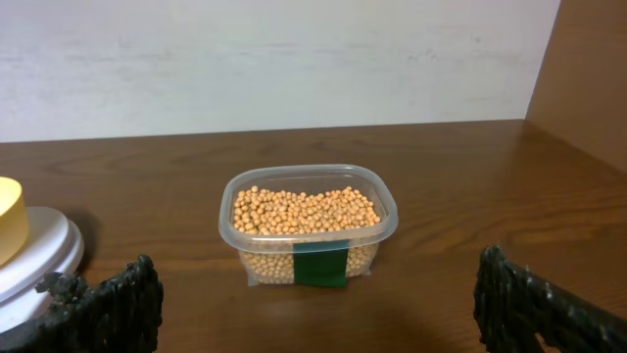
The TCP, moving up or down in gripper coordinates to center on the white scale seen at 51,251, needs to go 0.111 m down.
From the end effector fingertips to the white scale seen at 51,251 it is 0.306 m.
